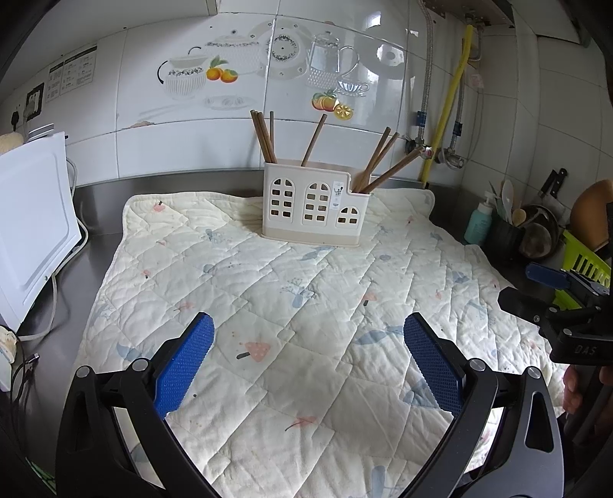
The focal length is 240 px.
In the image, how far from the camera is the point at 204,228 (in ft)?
1.452

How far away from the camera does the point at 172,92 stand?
334 mm

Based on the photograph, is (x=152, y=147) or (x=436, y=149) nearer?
(x=152, y=147)

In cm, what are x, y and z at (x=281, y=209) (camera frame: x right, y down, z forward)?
(-4.9, -6.9, 41.8)

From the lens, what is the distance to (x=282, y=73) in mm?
384

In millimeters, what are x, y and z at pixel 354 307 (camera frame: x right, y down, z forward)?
(61, 79, 305)

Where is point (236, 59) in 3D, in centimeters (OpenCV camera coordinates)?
(-14.3, -37.3, 34.1)

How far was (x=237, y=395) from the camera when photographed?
0.592 feet

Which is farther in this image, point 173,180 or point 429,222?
point 429,222

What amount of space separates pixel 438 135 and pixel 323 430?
0.683m

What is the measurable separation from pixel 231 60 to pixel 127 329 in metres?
0.489

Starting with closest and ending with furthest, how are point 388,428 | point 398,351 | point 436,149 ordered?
point 388,428
point 398,351
point 436,149

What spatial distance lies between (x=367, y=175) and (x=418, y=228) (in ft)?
0.833

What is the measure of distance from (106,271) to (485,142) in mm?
1021

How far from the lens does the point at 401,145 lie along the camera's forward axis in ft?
1.785

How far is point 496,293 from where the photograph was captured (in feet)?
1.146

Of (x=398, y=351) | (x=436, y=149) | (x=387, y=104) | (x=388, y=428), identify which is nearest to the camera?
(x=388, y=428)

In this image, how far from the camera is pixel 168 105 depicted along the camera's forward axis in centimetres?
34.6

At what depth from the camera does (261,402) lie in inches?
7.00

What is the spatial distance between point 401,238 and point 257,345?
40.5 cm

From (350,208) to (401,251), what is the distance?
145 millimetres

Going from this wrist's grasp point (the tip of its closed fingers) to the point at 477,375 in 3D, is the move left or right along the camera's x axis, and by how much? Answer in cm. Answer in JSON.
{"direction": "right", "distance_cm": 5.8}

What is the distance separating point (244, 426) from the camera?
0.154 m

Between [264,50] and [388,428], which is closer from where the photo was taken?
[388,428]

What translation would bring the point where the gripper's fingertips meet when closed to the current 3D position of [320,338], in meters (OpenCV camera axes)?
(0.014, 0.067, 0.124)

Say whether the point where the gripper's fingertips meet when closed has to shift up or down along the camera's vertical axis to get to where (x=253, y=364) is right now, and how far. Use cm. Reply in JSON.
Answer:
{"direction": "down", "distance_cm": 8.2}

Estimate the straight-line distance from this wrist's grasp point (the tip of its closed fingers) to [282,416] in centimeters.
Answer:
12.2
